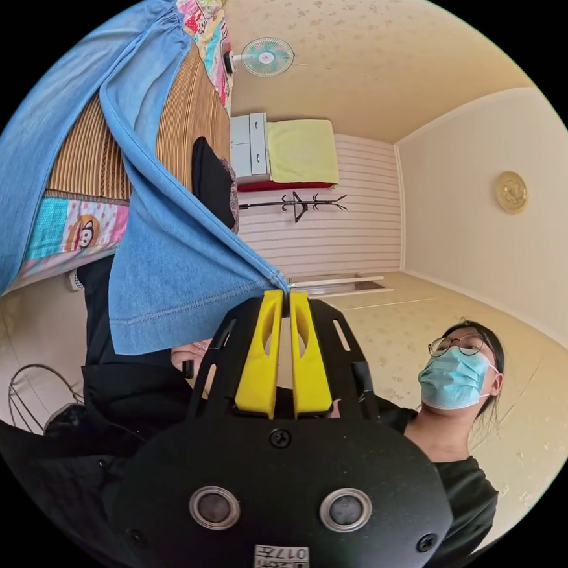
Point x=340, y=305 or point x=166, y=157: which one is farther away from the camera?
Point x=340, y=305
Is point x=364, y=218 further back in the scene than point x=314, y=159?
Yes
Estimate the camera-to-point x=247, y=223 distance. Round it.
About 2.5 m
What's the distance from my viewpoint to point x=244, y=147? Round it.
About 1.8 m
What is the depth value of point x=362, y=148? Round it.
About 2.2 m
